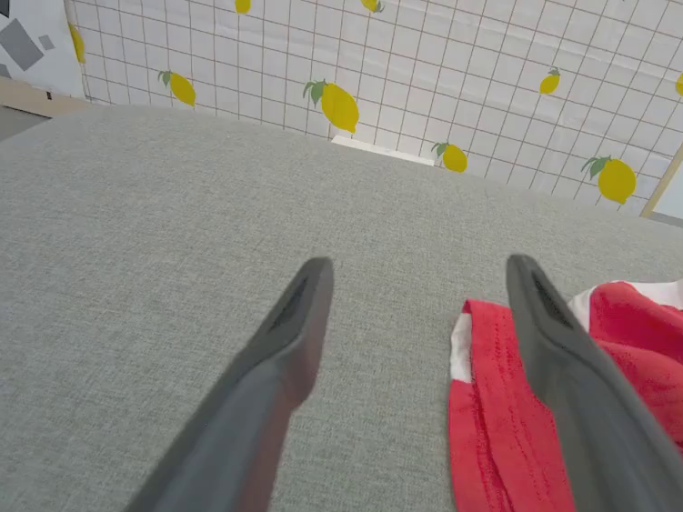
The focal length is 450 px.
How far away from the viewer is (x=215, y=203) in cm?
31.5

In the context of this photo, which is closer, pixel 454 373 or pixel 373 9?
pixel 454 373

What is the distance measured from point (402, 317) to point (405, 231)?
84 mm

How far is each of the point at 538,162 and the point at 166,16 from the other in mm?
783

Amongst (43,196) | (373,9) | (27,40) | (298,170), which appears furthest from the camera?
(27,40)

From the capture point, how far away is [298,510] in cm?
16.9

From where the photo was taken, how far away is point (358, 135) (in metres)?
0.928

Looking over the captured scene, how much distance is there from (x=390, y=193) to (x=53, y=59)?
99.6cm

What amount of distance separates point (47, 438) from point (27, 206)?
173 mm

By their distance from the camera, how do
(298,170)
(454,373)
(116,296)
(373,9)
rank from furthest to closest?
(373,9), (298,170), (116,296), (454,373)

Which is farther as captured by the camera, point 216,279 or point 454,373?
point 216,279

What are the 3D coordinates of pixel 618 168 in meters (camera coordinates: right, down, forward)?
(0.550, -0.175, 0.820)

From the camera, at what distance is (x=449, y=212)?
13.43 inches

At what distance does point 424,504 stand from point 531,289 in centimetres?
11.9

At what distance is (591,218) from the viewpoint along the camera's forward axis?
373mm

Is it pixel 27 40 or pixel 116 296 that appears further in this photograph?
pixel 27 40

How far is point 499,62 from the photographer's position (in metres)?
0.773

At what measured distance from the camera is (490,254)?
0.985ft

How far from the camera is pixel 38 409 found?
0.192 meters

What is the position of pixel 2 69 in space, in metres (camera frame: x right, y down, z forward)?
(-0.754, -0.417, 1.058)

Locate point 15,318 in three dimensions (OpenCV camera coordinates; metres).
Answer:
(-0.151, 0.029, 0.226)

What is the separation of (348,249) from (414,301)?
0.190 feet

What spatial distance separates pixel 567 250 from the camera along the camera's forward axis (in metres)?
0.318
